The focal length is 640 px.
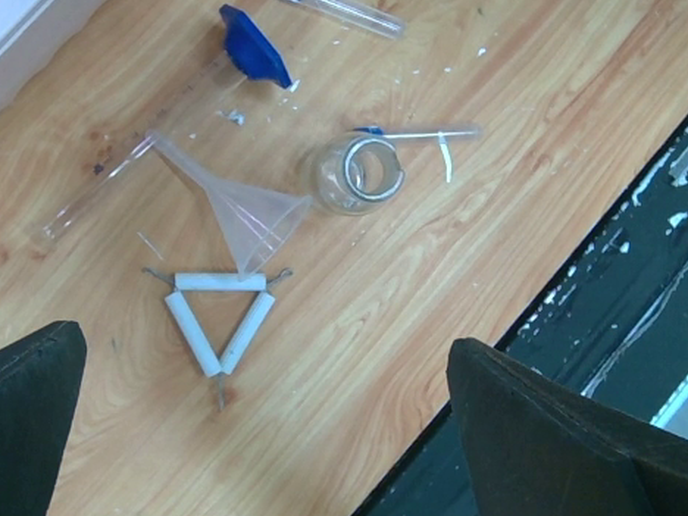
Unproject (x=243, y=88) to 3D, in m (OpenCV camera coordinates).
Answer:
(-0.062, -0.103, 0.385)

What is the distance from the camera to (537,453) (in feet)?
0.338

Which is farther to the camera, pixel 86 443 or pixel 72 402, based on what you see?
pixel 86 443

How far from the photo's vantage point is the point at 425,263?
421 mm

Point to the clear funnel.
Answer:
(249, 215)

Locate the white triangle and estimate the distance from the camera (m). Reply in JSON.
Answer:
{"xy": [216, 319], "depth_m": 0.384}

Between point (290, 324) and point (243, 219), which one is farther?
point (290, 324)

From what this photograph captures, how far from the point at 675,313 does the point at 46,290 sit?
42.0cm

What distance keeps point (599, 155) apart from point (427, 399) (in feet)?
0.660

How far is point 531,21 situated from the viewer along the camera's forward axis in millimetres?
433

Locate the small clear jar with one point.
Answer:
(359, 177)

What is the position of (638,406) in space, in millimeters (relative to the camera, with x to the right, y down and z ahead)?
(201, 103, 463)

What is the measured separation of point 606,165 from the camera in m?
0.453

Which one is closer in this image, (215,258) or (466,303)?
(215,258)

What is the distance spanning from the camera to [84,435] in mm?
367

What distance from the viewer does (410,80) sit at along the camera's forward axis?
0.413 meters

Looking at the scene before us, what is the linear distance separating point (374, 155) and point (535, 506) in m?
0.244

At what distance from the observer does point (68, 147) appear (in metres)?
0.358

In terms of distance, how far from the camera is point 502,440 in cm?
11.8

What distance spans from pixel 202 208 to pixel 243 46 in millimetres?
98
